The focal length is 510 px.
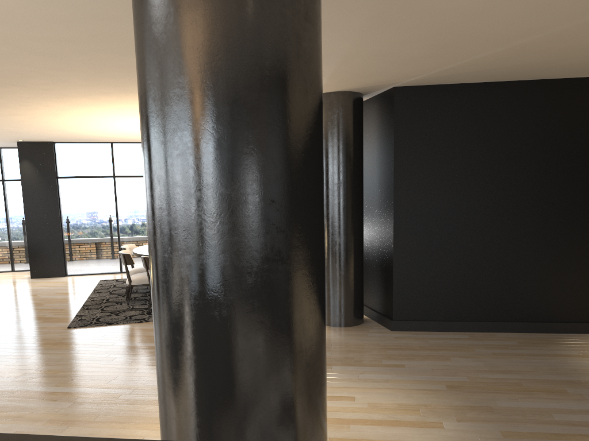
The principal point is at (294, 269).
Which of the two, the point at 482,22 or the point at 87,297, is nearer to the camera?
the point at 482,22

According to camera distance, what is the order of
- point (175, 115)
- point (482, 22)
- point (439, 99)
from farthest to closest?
point (439, 99), point (482, 22), point (175, 115)

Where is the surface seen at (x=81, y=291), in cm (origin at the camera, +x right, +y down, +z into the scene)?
(-371, 39, 885)

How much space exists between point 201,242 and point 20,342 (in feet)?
15.5

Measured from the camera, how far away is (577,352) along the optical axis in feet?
16.3

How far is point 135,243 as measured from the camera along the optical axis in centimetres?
1085

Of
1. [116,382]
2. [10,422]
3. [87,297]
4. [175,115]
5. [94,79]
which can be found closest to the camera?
[175,115]

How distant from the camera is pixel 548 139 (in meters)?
5.38

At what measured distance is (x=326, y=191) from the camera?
234 inches

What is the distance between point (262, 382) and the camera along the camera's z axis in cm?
221

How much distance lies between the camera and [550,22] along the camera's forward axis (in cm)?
348

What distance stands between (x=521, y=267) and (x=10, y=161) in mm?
10583

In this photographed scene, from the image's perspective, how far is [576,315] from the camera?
5.61 metres

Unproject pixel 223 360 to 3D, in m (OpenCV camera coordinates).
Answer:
(-0.30, 0.38, 2.13)

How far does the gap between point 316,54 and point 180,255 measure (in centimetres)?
109

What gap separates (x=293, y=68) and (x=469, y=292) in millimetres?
4251

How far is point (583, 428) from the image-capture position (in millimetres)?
3426

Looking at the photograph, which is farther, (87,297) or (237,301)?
(87,297)

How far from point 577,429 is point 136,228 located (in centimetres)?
929

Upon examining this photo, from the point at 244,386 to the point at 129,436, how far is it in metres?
1.69

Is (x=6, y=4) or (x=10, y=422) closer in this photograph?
(x=6, y=4)

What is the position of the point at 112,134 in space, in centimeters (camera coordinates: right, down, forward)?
(-330, -244, 920)

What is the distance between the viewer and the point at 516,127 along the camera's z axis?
213 inches
